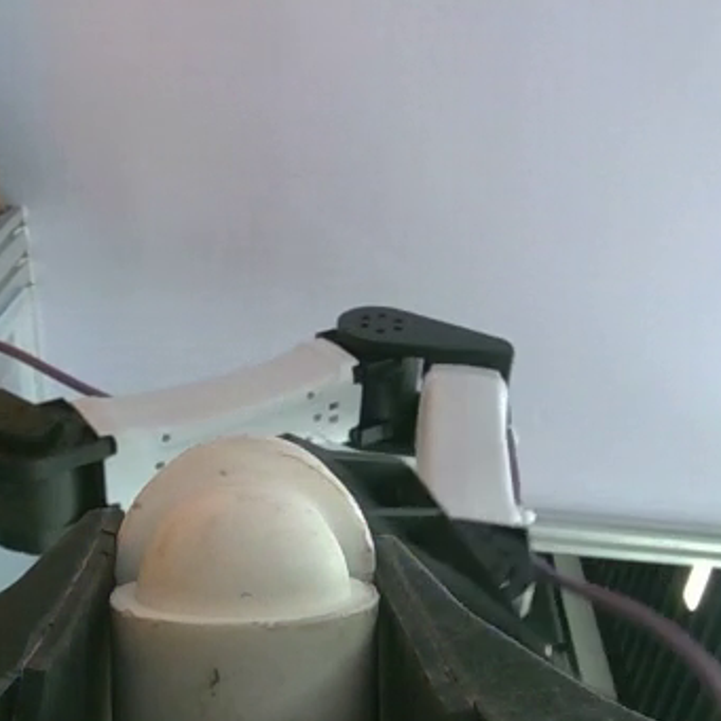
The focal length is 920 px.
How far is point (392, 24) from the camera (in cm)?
68.8
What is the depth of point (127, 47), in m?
0.72
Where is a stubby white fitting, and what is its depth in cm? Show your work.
Position in the image: (242, 603)
Opposite edges: (115, 663), (373, 663)
Apparent size = 373 - 115 = 258 px
True size ≈ 3.1 cm
Depth = focal length * true size / apparent size = 920 * 3.1 / 258 = 11.1 cm
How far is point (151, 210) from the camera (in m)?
0.79
